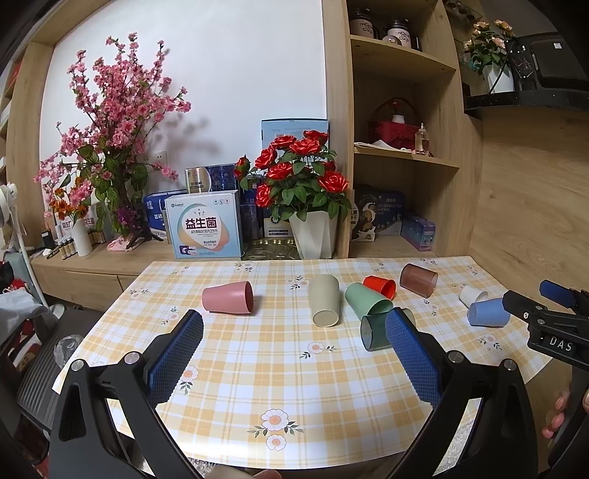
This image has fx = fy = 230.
Suppose I flip the picture like a mirror. Where does the teal cup at (364, 300) land relative to the pink cup at (234, 298): left or right? -> left
If the image were flipped vertically, which would be further left, the beige cup at (324, 286) or the pink cup at (234, 298)? -> the pink cup
